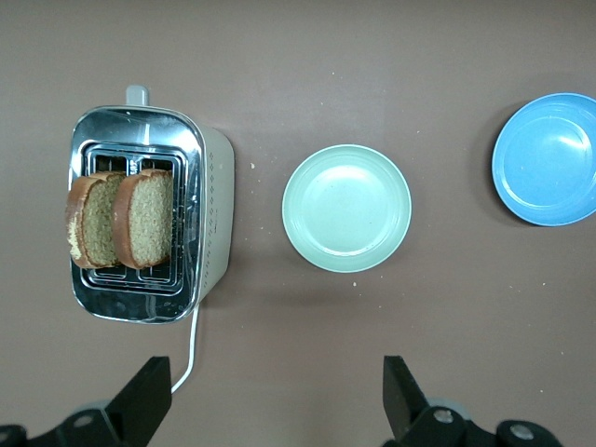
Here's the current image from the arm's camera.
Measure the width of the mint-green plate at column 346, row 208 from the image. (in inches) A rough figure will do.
Approx. 8 in.
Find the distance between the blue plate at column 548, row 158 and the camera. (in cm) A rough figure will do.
Approx. 55 cm.
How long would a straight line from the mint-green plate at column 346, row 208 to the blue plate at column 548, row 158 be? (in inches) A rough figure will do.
Approx. 13 in.
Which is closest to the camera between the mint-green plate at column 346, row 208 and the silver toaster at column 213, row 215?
The silver toaster.
